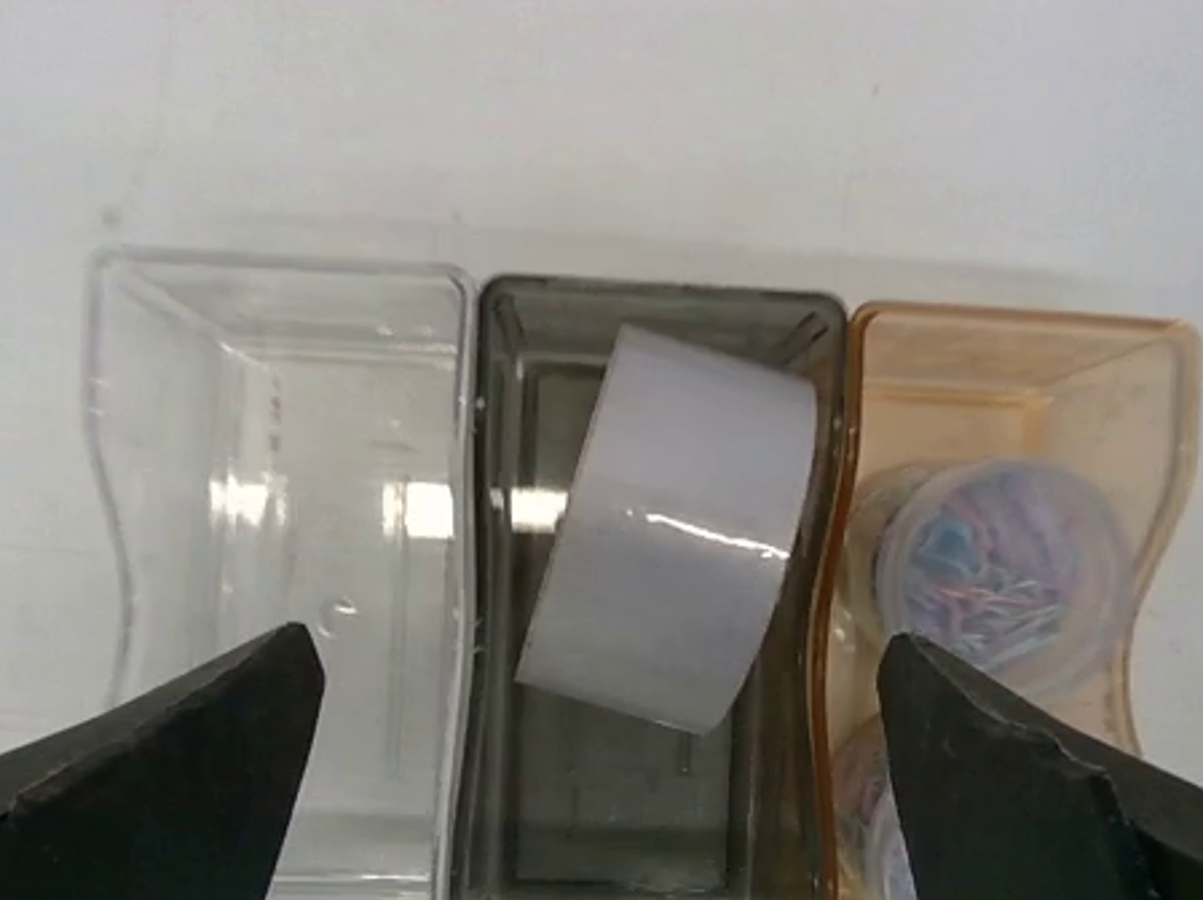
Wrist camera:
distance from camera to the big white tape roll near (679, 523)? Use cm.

20.4 cm

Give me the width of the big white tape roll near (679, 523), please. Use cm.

4.4 cm

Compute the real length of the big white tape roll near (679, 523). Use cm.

7.9 cm

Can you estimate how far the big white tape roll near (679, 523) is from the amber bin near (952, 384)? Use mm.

125 mm

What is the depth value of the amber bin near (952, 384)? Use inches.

11.5 in

